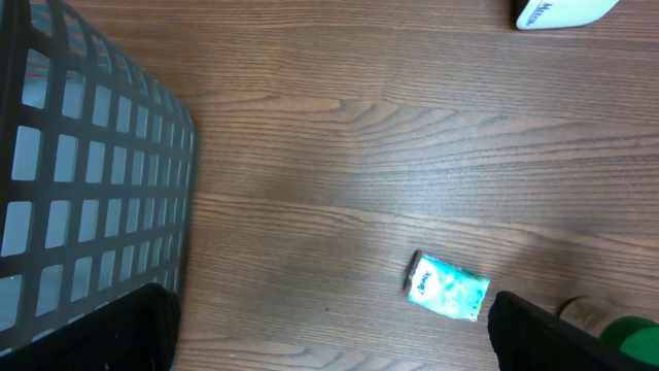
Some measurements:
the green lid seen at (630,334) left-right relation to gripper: Right.
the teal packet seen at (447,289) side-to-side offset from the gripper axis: 11.9 centimeters to the right.
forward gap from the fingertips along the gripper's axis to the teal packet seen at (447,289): 19.1 centimeters.
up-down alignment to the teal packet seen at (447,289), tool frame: 17.3 centimeters down.
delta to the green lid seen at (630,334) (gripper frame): 25.0 centimeters to the right, 16.0 centimeters down, 12.4 centimeters forward.
